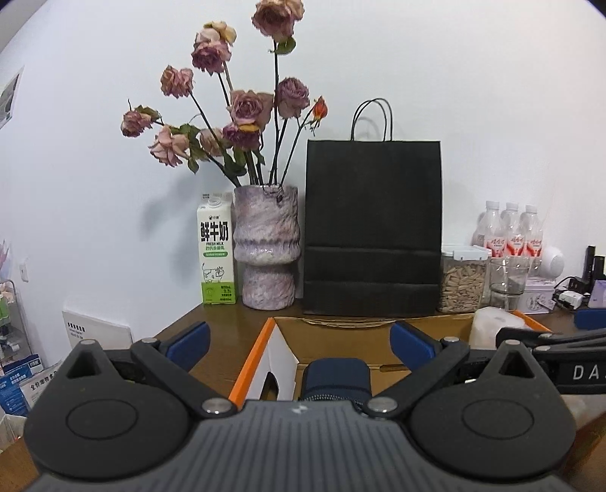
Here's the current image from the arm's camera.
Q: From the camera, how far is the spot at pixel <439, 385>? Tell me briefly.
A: Estimated at 7.0 cm.
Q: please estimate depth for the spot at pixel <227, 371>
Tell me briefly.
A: Maybe 33.6 cm.
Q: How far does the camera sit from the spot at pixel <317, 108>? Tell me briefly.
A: Maybe 38.6 cm.
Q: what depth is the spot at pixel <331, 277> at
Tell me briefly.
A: I'd estimate 52.6 cm.
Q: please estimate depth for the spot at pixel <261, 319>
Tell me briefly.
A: Close to 51.6 cm.
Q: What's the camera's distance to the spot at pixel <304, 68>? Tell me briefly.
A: The depth is 57.4 cm.
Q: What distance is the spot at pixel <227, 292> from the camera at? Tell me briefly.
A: 58.8 cm.
